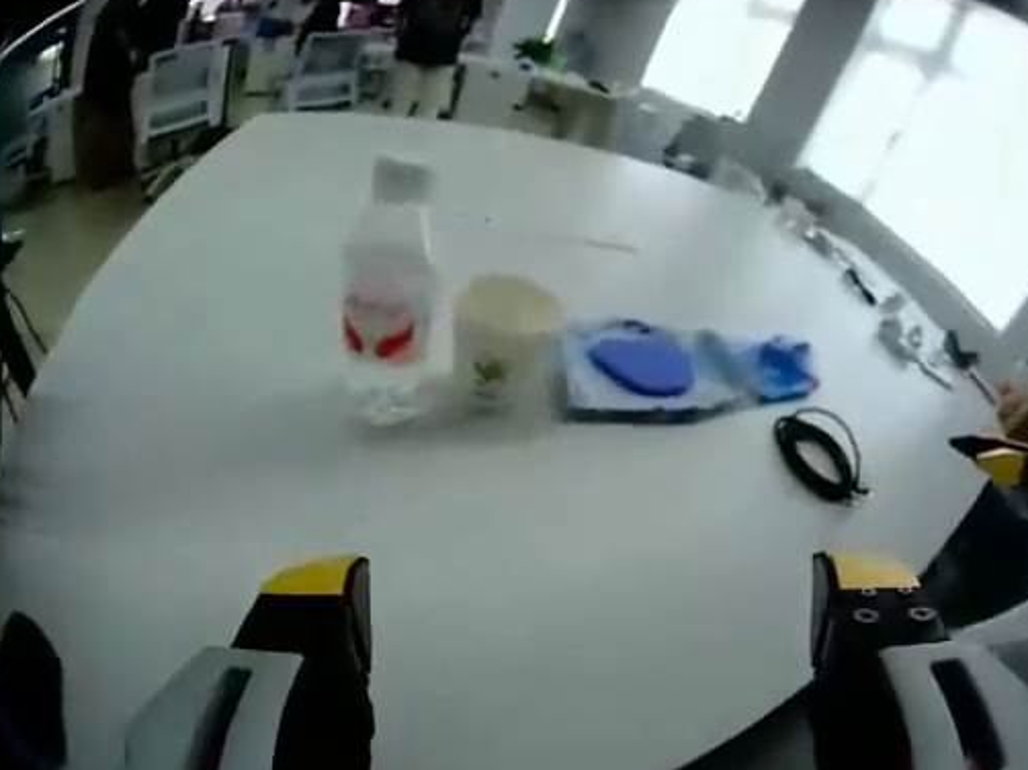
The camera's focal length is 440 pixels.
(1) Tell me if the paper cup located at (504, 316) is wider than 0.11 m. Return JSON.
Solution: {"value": false}
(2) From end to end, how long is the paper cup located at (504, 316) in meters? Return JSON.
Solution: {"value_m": 0.098}
